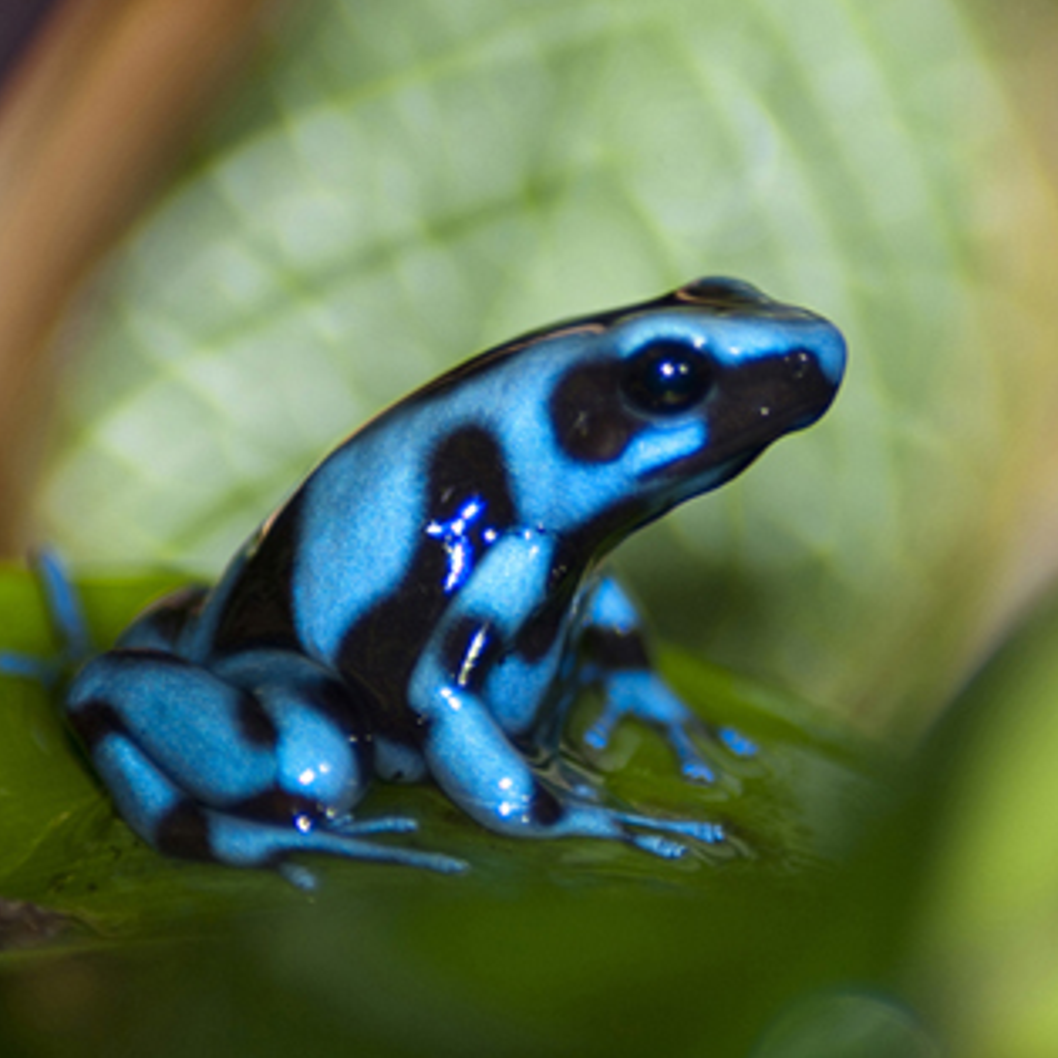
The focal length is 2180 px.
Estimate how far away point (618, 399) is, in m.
0.08
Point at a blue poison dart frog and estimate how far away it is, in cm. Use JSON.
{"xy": [453, 598], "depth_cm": 8.2}
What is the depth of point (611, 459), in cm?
8.3
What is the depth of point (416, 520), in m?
0.08
